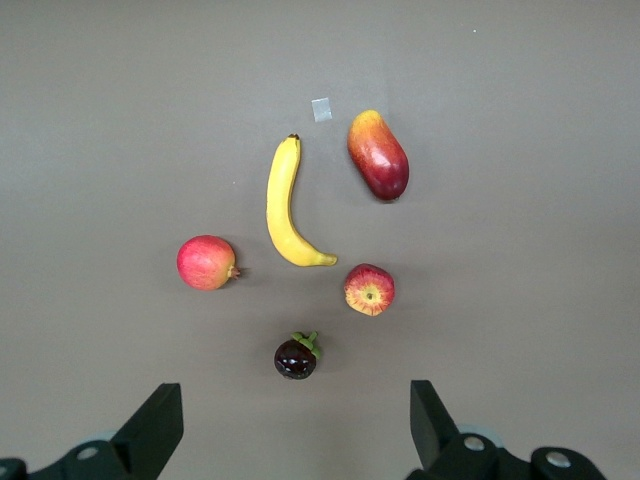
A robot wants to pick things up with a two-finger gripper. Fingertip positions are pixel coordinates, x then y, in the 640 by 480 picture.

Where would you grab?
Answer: [[351, 173], [404, 140]]

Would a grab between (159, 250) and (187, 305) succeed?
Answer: No

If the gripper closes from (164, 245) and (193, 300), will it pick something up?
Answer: No

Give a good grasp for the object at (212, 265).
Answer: [[189, 234], [226, 288]]

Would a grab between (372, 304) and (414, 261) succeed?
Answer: No

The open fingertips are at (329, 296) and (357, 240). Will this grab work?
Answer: No

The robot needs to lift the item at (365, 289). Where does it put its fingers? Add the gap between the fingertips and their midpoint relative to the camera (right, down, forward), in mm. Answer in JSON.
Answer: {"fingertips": [[338, 293], [399, 278]], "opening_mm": 88, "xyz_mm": [64, 59, 543]}

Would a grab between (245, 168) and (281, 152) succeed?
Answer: No

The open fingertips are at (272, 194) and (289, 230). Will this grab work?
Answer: No

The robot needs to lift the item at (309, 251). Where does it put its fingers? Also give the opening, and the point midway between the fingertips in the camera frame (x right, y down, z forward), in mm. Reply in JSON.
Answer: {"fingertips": [[262, 218], [299, 206]], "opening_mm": 56, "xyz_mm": [-60, -45, 553]}

